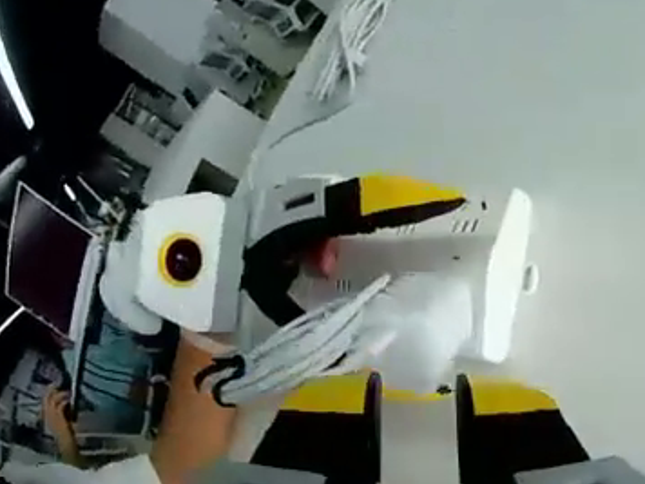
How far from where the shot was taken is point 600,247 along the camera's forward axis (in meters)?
0.155

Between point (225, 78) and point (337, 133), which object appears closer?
point (337, 133)

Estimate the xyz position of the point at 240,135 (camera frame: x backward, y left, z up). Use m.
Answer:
(-2.038, 0.474, 0.573)

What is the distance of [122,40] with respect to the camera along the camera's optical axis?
3.970 metres

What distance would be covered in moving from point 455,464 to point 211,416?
27.8 centimetres

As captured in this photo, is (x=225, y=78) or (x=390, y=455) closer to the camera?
(x=390, y=455)

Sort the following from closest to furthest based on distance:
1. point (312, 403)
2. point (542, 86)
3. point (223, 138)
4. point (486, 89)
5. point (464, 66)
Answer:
point (312, 403) → point (542, 86) → point (486, 89) → point (464, 66) → point (223, 138)

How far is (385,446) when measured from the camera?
0.217 m

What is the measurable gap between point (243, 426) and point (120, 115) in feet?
18.779

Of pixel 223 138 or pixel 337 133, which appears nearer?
pixel 337 133

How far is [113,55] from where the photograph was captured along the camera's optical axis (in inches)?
179.66

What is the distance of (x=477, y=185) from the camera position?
0.794 ft

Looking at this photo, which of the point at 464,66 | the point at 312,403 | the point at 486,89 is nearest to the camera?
the point at 312,403

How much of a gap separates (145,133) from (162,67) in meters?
1.133

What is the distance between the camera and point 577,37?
0.210 m

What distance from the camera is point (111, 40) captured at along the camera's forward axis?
4032mm

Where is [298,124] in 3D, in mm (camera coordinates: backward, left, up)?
(-588, 44, 184)

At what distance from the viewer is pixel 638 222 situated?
0.141 m

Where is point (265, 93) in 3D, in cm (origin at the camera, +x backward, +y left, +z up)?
(-407.6, 70.2, 163.4)

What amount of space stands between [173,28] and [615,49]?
4.924 metres

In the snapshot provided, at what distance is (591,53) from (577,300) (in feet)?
0.591

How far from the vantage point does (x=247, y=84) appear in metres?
4.209

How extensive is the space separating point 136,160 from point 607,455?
5879 mm
